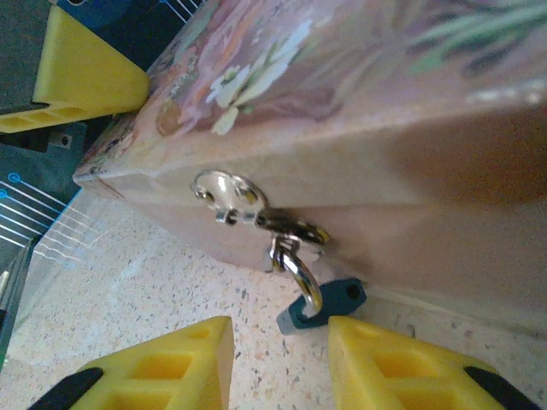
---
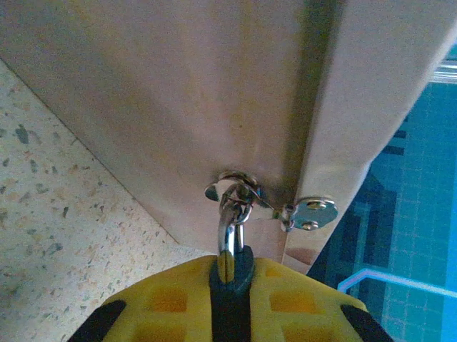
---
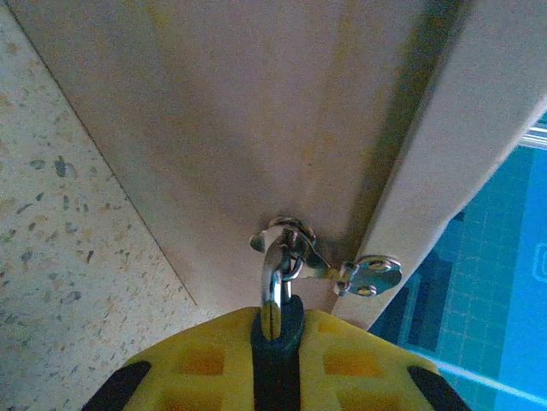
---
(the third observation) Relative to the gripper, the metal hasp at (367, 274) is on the right.
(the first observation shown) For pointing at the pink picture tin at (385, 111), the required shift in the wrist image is up.
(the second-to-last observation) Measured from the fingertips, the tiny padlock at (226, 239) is 24 millimetres away.
